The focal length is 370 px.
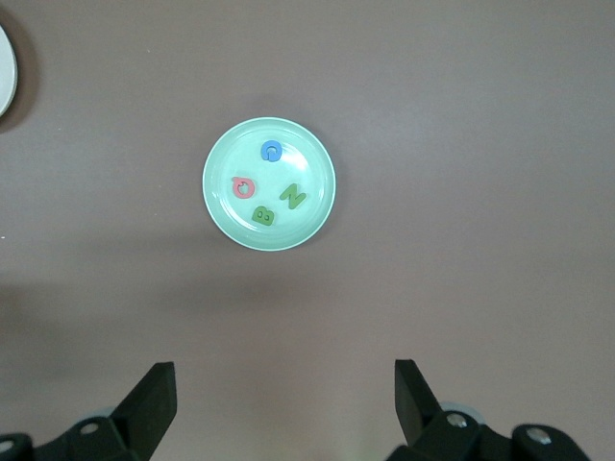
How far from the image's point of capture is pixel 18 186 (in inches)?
23.04

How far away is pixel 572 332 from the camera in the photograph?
1.986 feet

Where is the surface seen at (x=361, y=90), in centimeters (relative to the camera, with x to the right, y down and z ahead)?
(7.8, -21.2, 55.6)

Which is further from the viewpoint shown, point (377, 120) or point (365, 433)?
point (365, 433)

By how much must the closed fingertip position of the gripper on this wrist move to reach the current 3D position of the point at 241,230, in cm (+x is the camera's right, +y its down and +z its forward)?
(-9.4, -6.3, 41.2)

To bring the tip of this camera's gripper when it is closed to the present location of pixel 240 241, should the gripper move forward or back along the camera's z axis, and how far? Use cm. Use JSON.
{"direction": "forward", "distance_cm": 40.5}

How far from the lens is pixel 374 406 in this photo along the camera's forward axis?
63.0 centimetres

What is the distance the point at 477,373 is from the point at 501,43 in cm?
52.0

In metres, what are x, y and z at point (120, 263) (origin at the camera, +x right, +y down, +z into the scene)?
(-0.307, 0.051, 0.600)

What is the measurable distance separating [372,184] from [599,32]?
39.2cm

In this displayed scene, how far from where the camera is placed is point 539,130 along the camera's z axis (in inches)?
22.00

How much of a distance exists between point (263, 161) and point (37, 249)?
39.7 centimetres

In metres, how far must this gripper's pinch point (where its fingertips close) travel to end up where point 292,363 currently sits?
0.484

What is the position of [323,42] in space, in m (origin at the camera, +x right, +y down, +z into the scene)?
(0.020, -0.280, 0.546)

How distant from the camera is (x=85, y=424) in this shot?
10.5cm

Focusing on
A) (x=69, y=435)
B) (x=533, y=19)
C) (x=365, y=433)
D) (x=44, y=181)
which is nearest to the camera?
(x=69, y=435)

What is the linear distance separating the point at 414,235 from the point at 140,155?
44.6 centimetres

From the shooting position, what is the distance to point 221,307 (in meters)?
0.608

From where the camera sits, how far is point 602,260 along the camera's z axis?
587 mm

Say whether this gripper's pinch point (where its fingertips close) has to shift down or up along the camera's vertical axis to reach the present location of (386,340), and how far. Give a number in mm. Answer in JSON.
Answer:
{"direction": "down", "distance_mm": 119}

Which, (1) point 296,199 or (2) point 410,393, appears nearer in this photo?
(2) point 410,393

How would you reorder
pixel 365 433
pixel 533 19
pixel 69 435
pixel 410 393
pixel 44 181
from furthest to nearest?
pixel 365 433 > pixel 44 181 > pixel 533 19 > pixel 410 393 > pixel 69 435

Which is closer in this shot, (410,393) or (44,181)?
(410,393)

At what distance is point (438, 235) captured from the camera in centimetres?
58.6

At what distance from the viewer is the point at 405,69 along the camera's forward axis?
0.550 m

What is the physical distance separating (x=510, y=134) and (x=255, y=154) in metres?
0.390

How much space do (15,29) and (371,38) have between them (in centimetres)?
52.8
